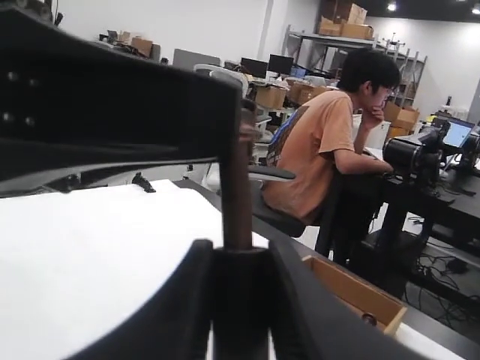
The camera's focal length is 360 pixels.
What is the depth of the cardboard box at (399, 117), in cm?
488.8
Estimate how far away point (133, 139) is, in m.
0.105
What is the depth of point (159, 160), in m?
0.107
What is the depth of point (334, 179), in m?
1.529
